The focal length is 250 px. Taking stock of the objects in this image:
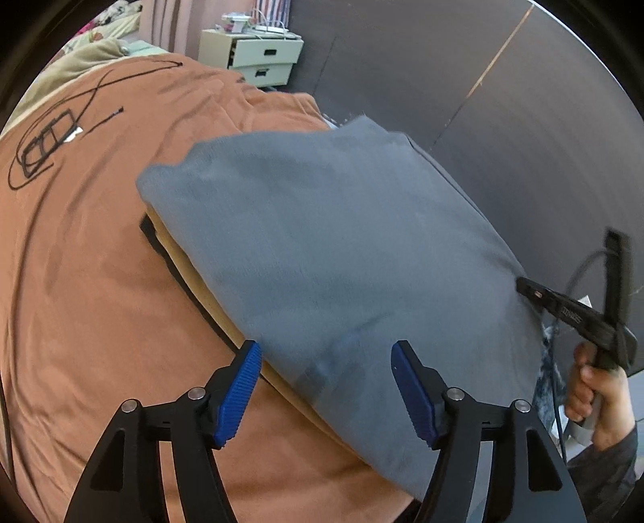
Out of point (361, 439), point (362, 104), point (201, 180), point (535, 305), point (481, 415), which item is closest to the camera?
point (481, 415)

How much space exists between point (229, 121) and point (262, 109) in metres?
0.061

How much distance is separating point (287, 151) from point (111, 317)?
0.638ft

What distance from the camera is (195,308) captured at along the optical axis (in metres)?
0.159

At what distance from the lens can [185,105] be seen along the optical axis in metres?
0.258

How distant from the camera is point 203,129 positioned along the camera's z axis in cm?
24.3

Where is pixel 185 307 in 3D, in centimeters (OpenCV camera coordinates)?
(-9.8, 2.1, 15.7)

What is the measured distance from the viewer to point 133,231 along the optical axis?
16.9 centimetres

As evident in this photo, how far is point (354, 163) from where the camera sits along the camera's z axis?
0.209 m

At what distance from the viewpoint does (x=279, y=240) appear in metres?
0.150

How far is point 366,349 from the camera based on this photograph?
0.458 feet

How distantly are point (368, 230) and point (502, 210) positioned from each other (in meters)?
0.996

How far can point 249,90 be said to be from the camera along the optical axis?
30.5 cm

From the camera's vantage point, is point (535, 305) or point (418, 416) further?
point (535, 305)

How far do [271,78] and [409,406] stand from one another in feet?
4.744

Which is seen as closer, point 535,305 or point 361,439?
point 361,439

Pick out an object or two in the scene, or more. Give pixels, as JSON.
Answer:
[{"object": "orange bedspread", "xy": [92, 282]}]

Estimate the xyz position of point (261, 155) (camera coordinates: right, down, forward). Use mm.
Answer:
(-48, -98, 176)
